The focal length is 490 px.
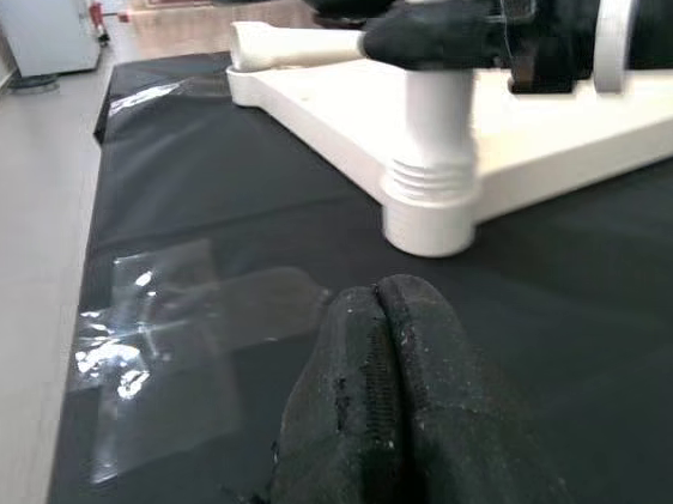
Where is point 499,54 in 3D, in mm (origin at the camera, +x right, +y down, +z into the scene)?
(62, -75, 183)

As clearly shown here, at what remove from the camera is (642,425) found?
17.6cm

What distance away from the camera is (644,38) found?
6.26 inches

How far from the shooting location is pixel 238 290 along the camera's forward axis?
25.0 cm

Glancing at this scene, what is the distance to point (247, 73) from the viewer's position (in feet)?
1.572

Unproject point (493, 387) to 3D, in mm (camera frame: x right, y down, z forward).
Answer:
(21, 19, 66)

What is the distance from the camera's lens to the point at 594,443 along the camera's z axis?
0.560ft

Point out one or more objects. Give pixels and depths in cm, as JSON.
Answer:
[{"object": "socket", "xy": [434, 206], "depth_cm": 23.8}]

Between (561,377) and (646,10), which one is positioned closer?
(646,10)

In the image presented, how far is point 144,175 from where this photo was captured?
363 mm

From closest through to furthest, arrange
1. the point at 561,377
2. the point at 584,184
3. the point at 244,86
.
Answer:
the point at 561,377 < the point at 584,184 < the point at 244,86

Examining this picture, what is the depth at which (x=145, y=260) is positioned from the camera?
0.274 meters

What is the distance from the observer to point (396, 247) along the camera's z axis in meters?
0.269

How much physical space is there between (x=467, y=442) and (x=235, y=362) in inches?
6.51

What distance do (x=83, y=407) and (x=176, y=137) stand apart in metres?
0.280

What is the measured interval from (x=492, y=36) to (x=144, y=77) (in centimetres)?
55.4

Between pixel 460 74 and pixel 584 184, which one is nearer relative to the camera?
pixel 460 74

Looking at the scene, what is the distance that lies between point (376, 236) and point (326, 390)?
8.73 inches
